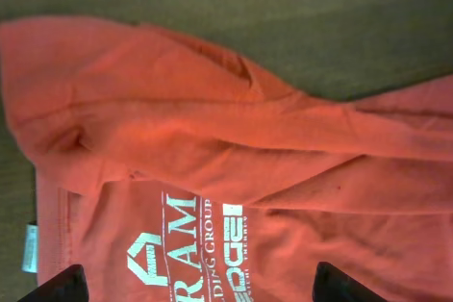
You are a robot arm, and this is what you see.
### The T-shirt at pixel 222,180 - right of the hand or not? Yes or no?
Yes

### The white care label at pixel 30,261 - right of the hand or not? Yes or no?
No

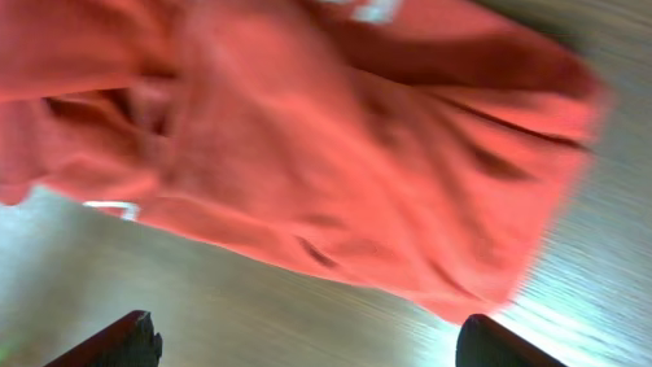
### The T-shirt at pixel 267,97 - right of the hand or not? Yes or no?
No

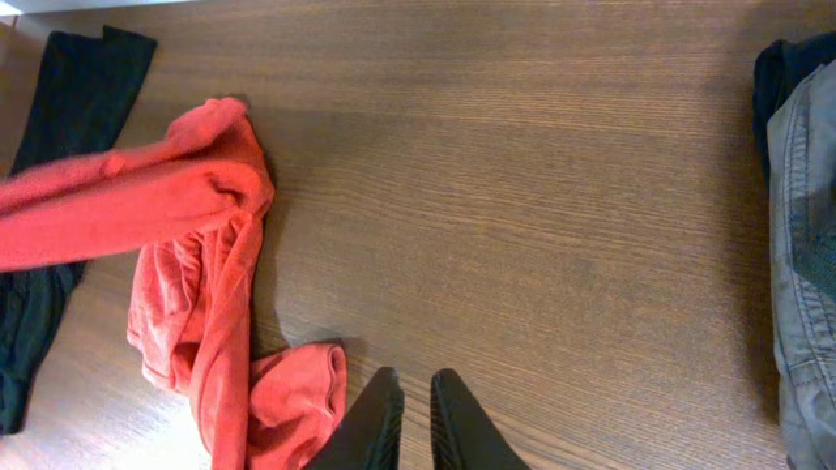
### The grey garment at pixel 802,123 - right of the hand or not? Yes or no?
Yes

